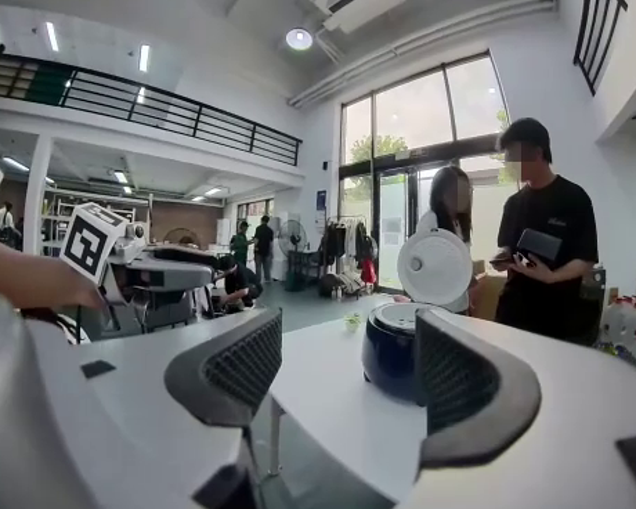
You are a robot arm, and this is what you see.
Which object lies further away from the lens, the surface at (279, 148) or the surface at (483, 163)?

surface at (279, 148)

Does the surface at (451, 67) or the surface at (488, 69) sit farther from the camera?

surface at (451, 67)

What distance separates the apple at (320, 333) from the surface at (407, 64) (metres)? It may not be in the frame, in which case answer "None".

None

